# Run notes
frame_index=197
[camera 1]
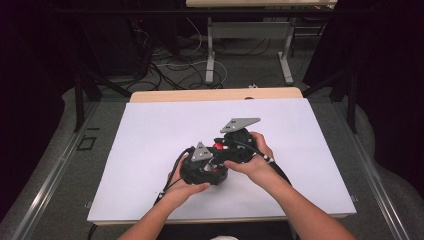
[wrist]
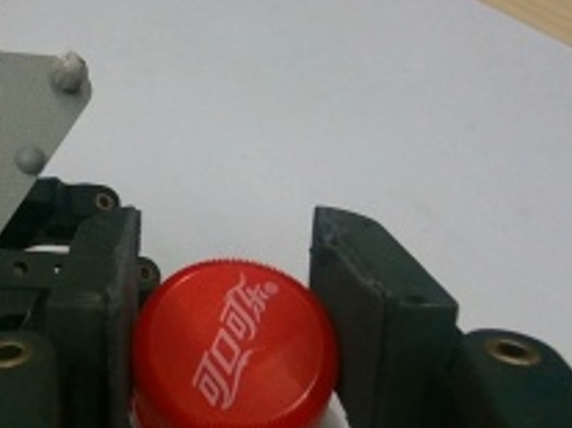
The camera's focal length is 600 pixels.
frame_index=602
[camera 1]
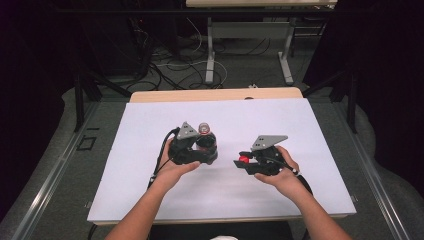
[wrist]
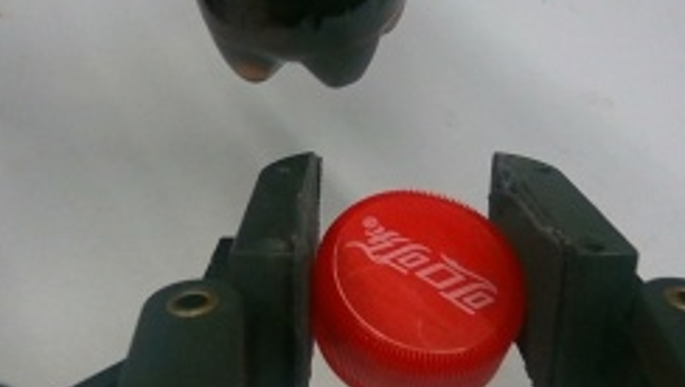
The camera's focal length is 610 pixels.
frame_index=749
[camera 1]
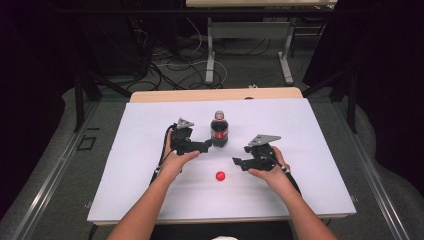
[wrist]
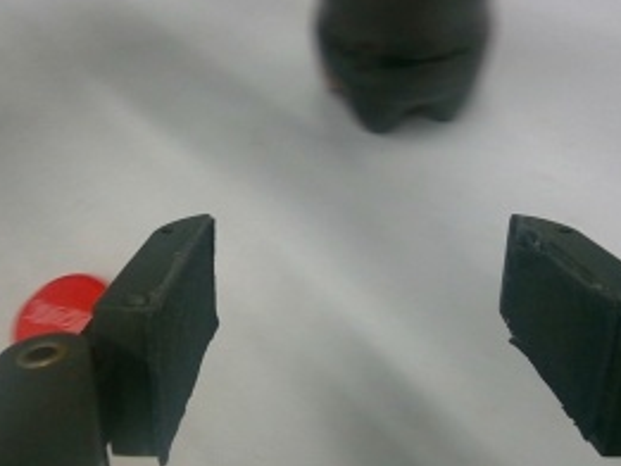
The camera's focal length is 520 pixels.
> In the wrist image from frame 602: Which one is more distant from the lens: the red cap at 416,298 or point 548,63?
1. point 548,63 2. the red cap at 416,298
1
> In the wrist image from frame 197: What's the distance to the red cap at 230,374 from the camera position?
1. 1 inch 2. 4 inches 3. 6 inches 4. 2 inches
2
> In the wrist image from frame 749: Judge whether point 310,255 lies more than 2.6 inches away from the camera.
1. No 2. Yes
2
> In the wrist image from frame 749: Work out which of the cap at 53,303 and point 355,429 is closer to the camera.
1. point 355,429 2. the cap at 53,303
1
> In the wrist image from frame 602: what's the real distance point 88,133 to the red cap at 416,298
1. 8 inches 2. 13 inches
1
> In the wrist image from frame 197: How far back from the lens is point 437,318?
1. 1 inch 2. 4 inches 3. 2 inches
2
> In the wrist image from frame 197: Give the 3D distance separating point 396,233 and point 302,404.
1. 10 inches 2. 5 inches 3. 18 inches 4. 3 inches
1
